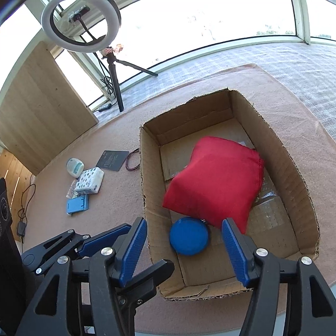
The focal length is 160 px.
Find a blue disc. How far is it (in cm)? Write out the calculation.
Pixel: (189, 238)
Edges: (169, 236), (210, 236)
Size in pixels = 210 − 169 = 41 px
Real size ≈ 5.1 cm
Depth = focal length × real size ÷ size in pixels = 160 × 5.1 ÷ 41 = 19.9 cm
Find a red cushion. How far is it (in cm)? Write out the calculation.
Pixel: (215, 179)
Edges: (184, 168), (256, 196)
Size in pixels = √((256 − 184)² + (196 − 168)²) = 77 px
Real size ≈ 9.2 cm
Depth = focal length × real size ÷ size in pixels = 160 × 9.2 ÷ 77 = 19.1 cm
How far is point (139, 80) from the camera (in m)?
0.498
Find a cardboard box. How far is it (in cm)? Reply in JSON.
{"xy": [286, 165], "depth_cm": 15.2}
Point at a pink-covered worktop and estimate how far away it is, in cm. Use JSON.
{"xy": [121, 206], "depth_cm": 27.5}
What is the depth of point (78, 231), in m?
0.292
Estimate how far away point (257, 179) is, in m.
0.175
